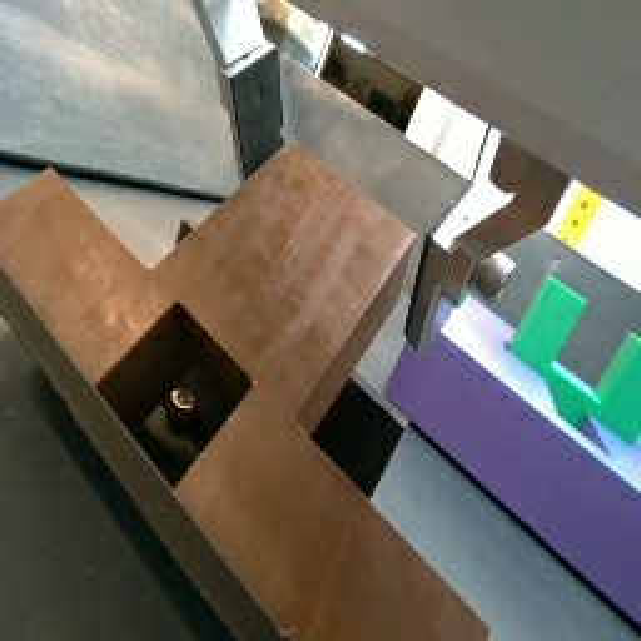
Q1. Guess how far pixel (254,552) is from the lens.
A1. 9.2 cm.

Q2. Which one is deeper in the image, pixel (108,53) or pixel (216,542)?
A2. Pixel (108,53).

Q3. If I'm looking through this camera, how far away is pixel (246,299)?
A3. 12.7 cm.

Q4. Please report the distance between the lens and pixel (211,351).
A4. 12.7 cm.

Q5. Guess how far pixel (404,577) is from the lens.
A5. 9.2 cm.

